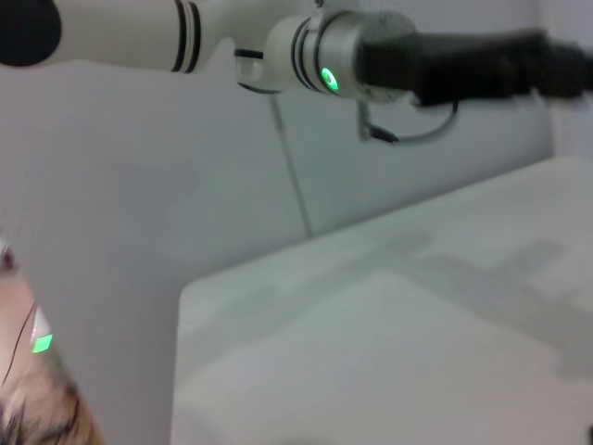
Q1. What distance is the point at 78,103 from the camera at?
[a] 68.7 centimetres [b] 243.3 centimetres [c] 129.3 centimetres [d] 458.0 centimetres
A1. a

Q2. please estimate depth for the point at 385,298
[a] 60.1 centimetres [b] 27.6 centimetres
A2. a

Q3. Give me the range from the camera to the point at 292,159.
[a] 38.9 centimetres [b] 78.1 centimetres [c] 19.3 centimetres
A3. b

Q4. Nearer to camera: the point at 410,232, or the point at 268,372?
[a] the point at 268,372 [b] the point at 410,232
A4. a

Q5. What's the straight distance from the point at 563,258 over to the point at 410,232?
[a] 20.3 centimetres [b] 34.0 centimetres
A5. a

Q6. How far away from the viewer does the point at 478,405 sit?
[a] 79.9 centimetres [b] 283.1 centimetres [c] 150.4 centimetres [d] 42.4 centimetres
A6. d

